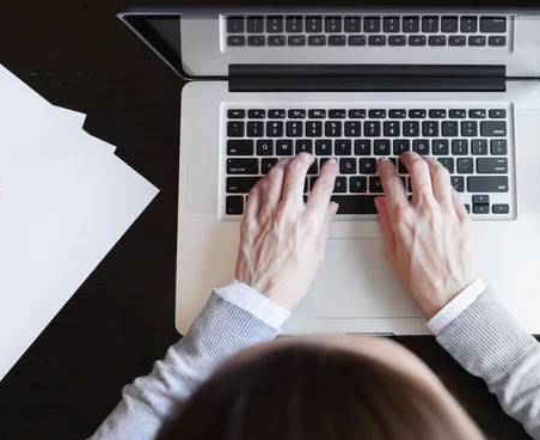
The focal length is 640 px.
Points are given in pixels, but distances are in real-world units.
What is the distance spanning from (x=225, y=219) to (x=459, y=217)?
0.26 m

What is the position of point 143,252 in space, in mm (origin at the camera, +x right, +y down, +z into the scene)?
(-142, 37, 725)

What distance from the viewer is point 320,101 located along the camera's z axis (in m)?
0.73

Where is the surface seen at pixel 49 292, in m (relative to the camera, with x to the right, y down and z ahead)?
(-0.25, 0.08, 0.72)

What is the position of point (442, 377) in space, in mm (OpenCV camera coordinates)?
(183, 167, 676)

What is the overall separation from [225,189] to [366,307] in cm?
20

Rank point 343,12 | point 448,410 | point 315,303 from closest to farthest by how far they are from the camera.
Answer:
1. point 448,410
2. point 343,12
3. point 315,303

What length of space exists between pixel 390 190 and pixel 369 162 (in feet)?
0.14

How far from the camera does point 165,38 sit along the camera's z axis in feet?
2.23

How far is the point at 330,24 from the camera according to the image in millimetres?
644

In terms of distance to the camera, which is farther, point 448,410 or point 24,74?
point 24,74

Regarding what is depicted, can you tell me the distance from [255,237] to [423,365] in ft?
0.72

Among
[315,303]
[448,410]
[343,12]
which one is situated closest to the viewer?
[448,410]

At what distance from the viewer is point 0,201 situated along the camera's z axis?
29.1 inches

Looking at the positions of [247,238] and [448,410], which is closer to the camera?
[448,410]

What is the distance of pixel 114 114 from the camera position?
0.75 metres

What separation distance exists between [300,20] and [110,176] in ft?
0.91

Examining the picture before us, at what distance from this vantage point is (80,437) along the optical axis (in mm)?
694

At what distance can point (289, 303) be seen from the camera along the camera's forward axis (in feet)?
2.27

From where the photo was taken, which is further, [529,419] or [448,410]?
[529,419]

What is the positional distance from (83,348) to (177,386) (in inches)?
5.1

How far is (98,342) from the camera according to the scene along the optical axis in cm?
71

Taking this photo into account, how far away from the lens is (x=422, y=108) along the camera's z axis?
720mm
